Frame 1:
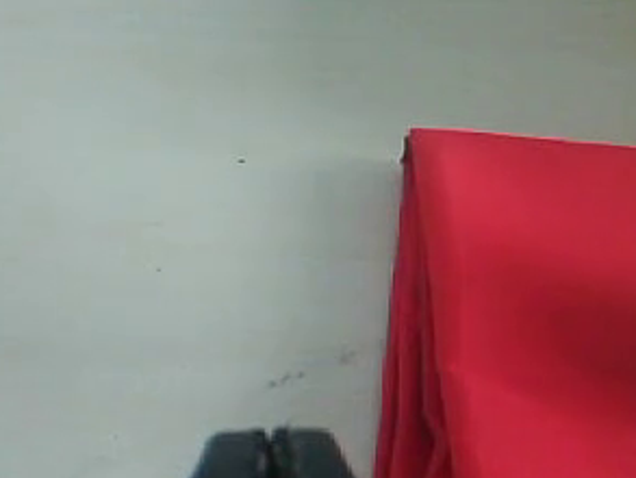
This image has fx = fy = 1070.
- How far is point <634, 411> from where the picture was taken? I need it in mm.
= 345
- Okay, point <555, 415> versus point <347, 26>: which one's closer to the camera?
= point <555, 415>
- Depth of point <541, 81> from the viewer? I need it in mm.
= 546
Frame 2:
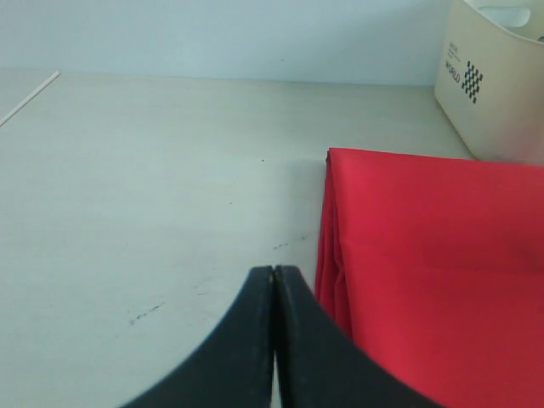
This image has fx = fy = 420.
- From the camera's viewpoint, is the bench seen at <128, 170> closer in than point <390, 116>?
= Yep.
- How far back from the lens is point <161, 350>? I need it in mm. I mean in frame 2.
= 292
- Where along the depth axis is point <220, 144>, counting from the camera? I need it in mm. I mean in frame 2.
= 496
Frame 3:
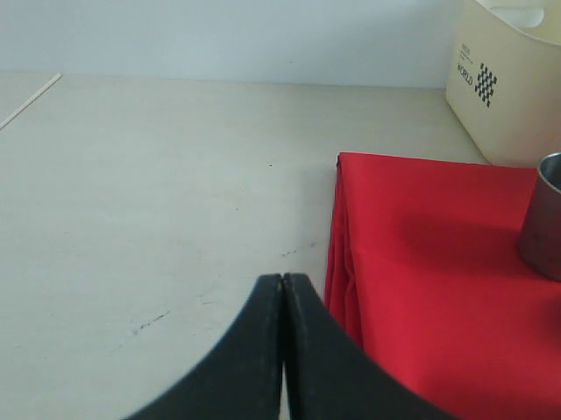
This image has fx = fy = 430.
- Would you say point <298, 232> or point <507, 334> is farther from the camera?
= point <298, 232>
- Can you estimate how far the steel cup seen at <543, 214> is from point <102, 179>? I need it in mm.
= 392
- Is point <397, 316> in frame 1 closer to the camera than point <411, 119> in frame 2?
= Yep.
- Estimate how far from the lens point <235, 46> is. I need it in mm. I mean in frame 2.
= 596
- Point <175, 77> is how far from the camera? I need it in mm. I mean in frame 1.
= 528
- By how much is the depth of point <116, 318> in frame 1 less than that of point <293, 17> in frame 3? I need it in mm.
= 210
